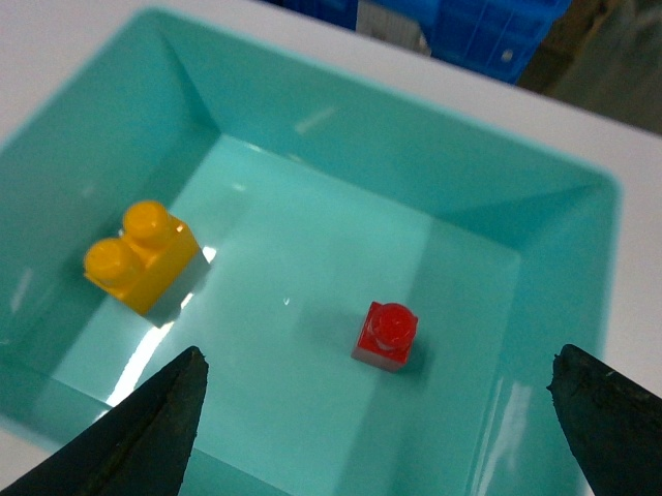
Where along the depth axis is the spot at (128, 218), counting from the camera? In cm, please.
Approx. 25.4 centimeters

What depth would a depth sensor at the camera report for the spot at (350, 340)? In cm, please.
Approx. 29.1 centimeters

How far into the scene is the spot at (604, 255), counting from the camera? In cm, please.
Approx. 21.6 centimeters

Please tell me whether the spot at (44, 392) or the spot at (156, 375) is farther from the camera.
The spot at (44, 392)

Where along the depth axis is the spot at (488, 481), counting from the camera? In cm, please.
Approx. 23.3 centimeters

Range to the spot at (570, 227)? In cm, please.
Approx. 25.5 centimeters

